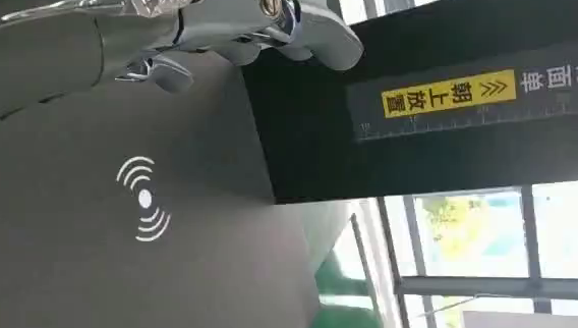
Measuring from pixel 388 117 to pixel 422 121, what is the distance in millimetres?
27

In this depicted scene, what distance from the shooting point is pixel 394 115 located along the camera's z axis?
1.198 feet

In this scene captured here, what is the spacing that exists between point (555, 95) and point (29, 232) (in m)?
0.342

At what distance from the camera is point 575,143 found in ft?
1.068

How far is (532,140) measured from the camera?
13.15 inches

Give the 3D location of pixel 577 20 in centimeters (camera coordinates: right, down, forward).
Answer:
(19.1, -9.5, 30.5)

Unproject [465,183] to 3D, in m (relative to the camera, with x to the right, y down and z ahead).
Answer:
(0.141, 0.016, 0.362)

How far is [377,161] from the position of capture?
0.385 meters

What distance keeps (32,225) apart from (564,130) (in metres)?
0.346

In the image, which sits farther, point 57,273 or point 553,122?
point 553,122

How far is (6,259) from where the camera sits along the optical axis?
0.179 meters

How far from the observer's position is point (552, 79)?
31.9cm

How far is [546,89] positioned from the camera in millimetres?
322

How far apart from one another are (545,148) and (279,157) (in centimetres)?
22.0

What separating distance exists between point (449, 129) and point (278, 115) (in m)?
0.149

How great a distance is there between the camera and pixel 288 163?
16.83 inches

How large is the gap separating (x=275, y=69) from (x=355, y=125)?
8.9 cm

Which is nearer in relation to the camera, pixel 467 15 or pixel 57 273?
pixel 57 273

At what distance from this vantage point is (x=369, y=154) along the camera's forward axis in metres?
0.386

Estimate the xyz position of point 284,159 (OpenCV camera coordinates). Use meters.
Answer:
(-0.006, -0.004, 0.428)
